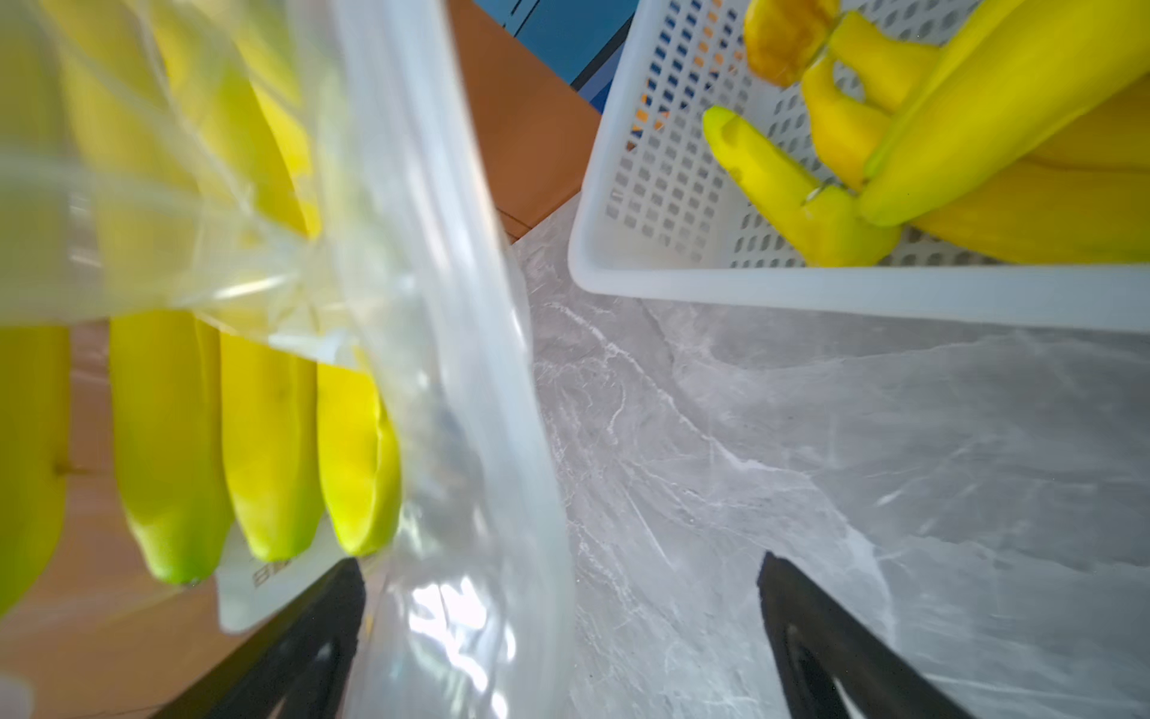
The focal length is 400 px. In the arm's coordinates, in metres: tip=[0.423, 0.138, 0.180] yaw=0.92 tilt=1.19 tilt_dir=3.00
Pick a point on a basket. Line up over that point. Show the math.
Basket: pixel (684, 283)
Where the gripper would land: (846, 581)
Gap right in the picture ~ 0.005 m, after correcting for the viewing angle (in raw pixels, the point is left of the landing spot)
Gap up in the picture ~ 0.108 m
Picture right, in the arm's axes = (cos(yaw), sin(yaw)) = (cos(0.92), sin(0.92)) = (0.606, 0.796)
Picture up, in the arm's axes = (-sin(yaw), cos(yaw)) = (-0.796, 0.606)
Move = gap right * picture right + gap up * picture up = 0.005 * (0.606, 0.796) + 0.108 * (-0.796, 0.606) = (-0.083, 0.069) m
Goal = tip + move = (0.423, 0.138) + (-0.083, 0.069) = (0.340, 0.207) m
Length of the move = sqrt((-0.083)**2 + 0.069**2) = 0.108 m
Lined up to begin with (within 0.02 m)? 0.108 >= 0.02, so no
